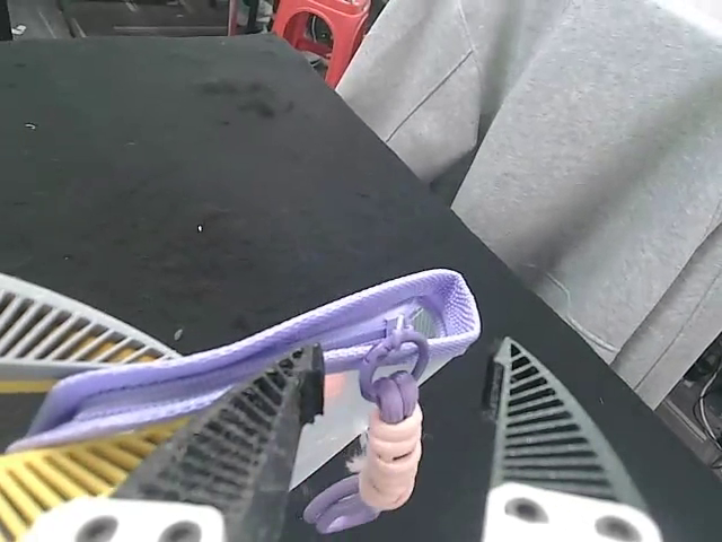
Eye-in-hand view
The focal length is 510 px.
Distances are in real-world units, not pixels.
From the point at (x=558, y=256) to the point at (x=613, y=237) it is eight centimetres.
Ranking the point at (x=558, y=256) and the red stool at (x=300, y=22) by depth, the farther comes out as the red stool at (x=300, y=22).
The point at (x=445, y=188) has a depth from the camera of seventy-four centimetres.
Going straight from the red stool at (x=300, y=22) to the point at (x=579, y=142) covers one hundred three centimetres.
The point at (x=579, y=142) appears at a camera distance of fifty-eight centimetres.
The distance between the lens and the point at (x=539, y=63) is fifty-eight centimetres.
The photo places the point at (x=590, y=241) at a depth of sixty-two centimetres.
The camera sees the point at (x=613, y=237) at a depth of fifty-nine centimetres.
